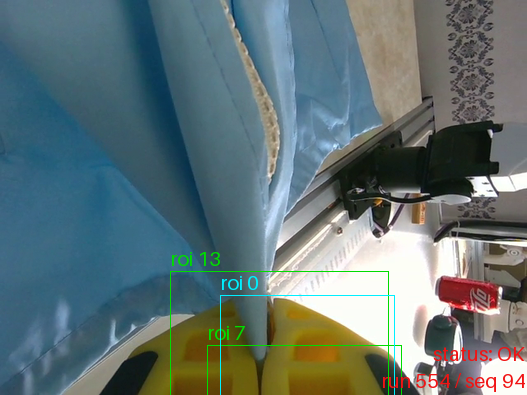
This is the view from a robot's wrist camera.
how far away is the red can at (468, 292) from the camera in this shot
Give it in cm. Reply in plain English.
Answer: The distance between the lens and the red can at (468, 292) is 68.9 cm.
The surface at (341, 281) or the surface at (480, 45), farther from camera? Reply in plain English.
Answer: Checking the surface at (341, 281) against the surface at (480, 45), the farther from the camera turns out to be the surface at (480, 45).
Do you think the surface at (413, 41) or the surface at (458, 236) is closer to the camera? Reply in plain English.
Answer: Weighing the surface at (413, 41) against the surface at (458, 236) for camera distance, the nearer is the surface at (413, 41).
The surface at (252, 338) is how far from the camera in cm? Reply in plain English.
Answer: Along the camera's viewing axis, the surface at (252, 338) is 6.7 cm out.
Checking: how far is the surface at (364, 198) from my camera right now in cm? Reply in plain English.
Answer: The surface at (364, 198) sits 42.0 cm from the camera.
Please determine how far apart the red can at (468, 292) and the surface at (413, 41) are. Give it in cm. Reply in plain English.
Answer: Measured in 3D, the distance from the red can at (468, 292) to the surface at (413, 41) is 52.5 cm.
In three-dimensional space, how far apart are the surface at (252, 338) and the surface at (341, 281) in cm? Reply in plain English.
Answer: The direct distance between the surface at (252, 338) and the surface at (341, 281) works out to 36.5 cm.
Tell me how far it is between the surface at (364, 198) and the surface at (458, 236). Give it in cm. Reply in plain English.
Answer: The surface at (458, 236) lies at a distance from the surface at (364, 198) of about 44.1 cm.
